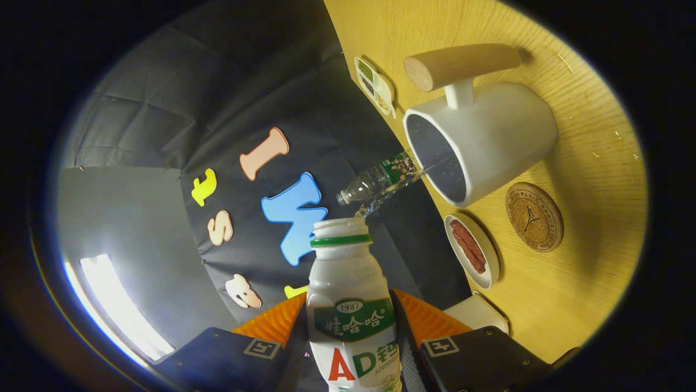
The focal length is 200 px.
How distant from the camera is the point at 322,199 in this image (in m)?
0.761

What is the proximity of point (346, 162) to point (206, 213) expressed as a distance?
0.848 m

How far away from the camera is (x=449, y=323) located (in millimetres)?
75

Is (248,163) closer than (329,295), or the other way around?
(329,295)

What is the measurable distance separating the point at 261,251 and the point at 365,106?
835 millimetres

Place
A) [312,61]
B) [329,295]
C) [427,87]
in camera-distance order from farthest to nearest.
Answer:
[312,61] → [329,295] → [427,87]

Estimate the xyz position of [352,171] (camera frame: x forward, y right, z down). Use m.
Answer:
(0.741, 0.018, -0.102)

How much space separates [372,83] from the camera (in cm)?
40.3

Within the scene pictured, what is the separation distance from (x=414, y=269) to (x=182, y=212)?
1.433m

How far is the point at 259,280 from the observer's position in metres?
0.808

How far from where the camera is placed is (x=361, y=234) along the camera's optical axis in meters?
0.111

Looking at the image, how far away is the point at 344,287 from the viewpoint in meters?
0.097

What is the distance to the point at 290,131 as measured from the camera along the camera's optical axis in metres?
0.828

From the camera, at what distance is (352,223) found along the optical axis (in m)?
0.113

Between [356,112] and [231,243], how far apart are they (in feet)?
2.959

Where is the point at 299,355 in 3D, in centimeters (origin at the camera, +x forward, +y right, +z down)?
(7.1, -2.7, 9.4)

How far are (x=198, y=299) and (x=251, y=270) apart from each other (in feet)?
2.692

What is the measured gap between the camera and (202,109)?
688 mm

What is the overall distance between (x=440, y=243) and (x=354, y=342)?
25.21 inches

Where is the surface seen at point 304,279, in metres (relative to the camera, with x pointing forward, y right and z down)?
(0.746, -0.180, 0.385)

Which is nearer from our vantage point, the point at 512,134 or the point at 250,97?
the point at 512,134

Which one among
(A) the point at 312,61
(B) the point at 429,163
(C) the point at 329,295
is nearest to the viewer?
(C) the point at 329,295

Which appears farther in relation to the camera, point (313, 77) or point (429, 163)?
point (313, 77)
